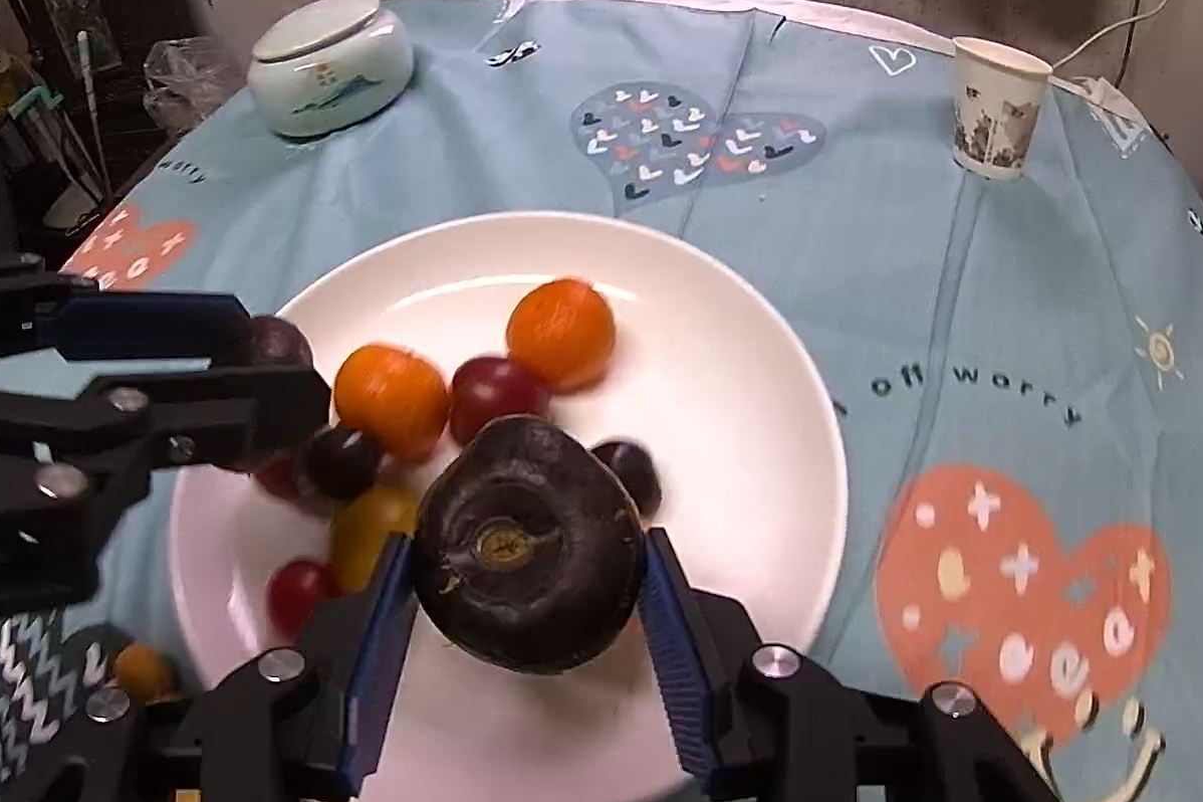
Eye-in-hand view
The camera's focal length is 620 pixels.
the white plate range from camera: 175 millimeters
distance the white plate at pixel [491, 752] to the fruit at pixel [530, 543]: 113 millimeters
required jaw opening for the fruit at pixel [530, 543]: 44 millimeters
